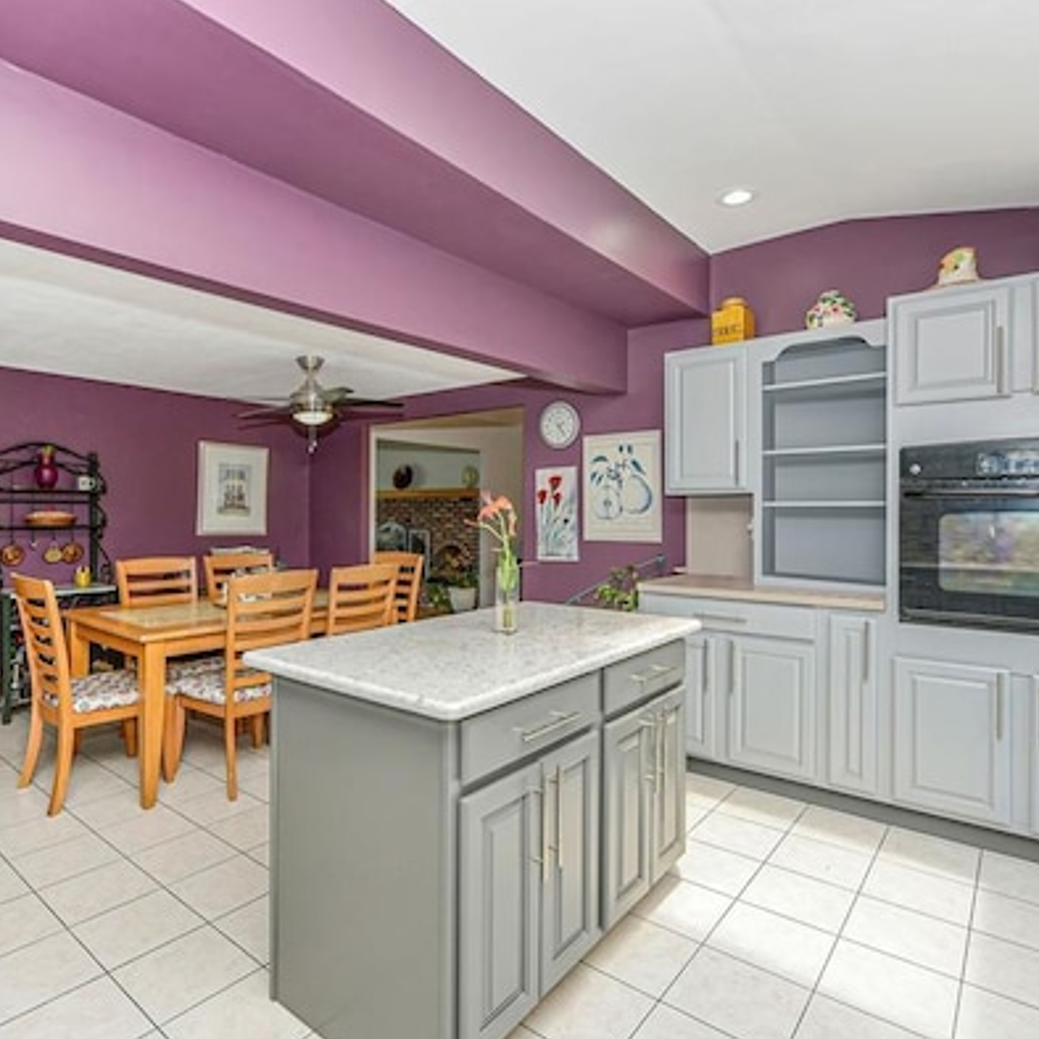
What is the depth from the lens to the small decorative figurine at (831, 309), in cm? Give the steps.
Edge pixels: (804, 316), (858, 316)
Real size across the line of sight ≈ 24.3 cm
Size in the image = 858 − 804 = 54 px
Focal length ≈ 690 px
Depth = focal length × real size / size in the image = 690 × 24.3 / 54 = 310.5 cm
